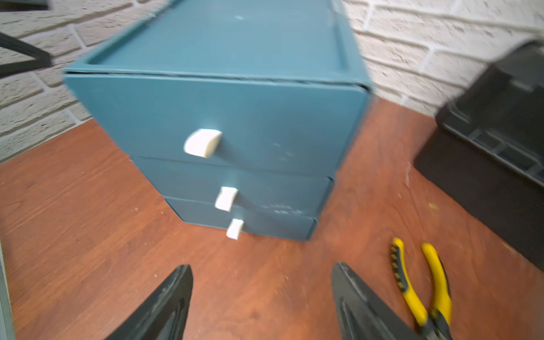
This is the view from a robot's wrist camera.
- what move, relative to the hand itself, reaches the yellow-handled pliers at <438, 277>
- right 208 millimetres, then down 124 millimetres, then forward 89 millimetres
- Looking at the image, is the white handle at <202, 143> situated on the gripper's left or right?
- left
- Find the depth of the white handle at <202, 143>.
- 119 millimetres
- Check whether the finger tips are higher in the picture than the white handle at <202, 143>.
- no
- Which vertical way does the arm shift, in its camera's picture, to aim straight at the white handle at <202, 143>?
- up
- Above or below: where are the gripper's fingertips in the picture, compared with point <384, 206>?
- below
